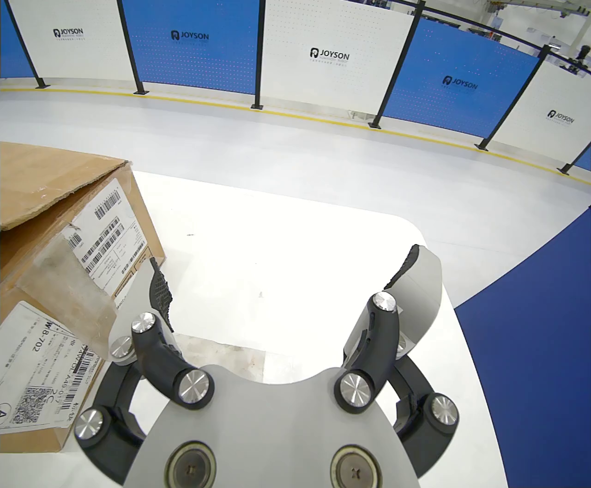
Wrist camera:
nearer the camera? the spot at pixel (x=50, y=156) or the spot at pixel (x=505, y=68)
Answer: spot at pixel (x=50, y=156)
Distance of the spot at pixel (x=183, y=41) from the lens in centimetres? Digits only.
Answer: 217
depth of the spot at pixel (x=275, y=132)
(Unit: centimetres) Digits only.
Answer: 218
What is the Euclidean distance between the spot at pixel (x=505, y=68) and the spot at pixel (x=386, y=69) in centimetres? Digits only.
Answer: 133
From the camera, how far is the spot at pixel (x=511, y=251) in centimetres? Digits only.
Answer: 146
